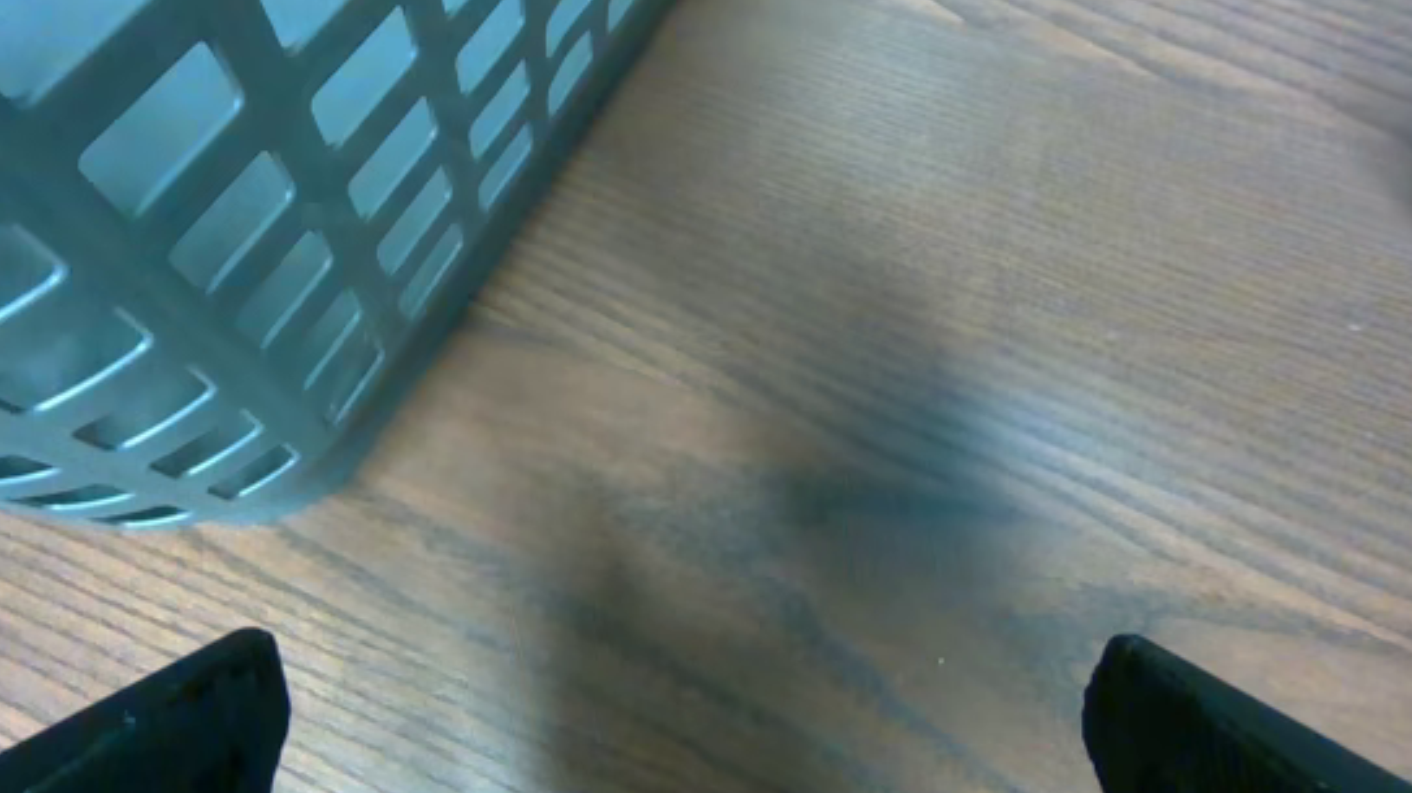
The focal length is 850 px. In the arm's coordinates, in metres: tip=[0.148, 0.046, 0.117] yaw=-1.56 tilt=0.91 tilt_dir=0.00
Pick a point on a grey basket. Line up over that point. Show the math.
Grey basket: at (71, 219)
Spot straight below the gripper: (665, 741)
Gap right in the picture ≈ -0.075 m
Gap up in the picture ≈ 0.051 m
Picture right, in the arm's axes = (cos(yaw), sin(yaw)) = (cos(-1.56), sin(-1.56)) = (0.011, -1.000)
Picture up, in the arm's axes = (-sin(yaw), cos(yaw)) = (1.000, 0.011)
Move = gap right × picture right + gap up × picture up = -0.075 × (0.011, -1.000) + 0.051 × (1.000, 0.011) = (0.050, 0.076) m
Target = tip + move = (0.148, 0.046) + (0.050, 0.076) = (0.198, 0.122) m
Length of the move = √(0.050² + 0.076²) = 0.091 m
Already lined up (within 0.02 m)? 0.091 ≥ 0.02, so no
